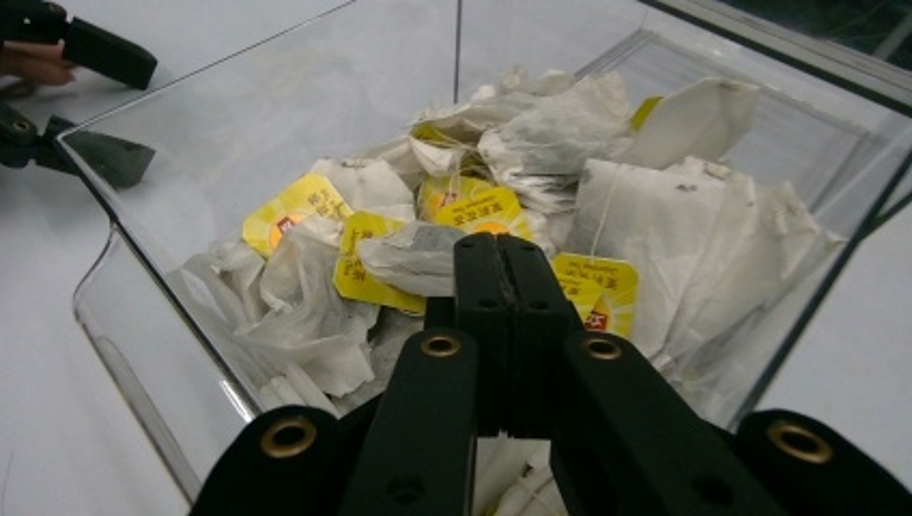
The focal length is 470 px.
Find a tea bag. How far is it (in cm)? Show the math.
Position in the image: (648, 209)
Edge pixels: (568, 237), (690, 271)
Size in pixels = √((690 − 568)² + (271 − 237)²) = 127 px
True size ≈ 3.6 cm
Distance = focal length × true size ÷ size in pixels = 470 × 3.6 ÷ 127 = 13.3 cm
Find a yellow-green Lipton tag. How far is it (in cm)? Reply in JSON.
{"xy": [360, 287], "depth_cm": 12.4}
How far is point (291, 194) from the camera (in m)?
0.147
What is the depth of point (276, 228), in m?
0.143
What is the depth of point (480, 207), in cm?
15.7
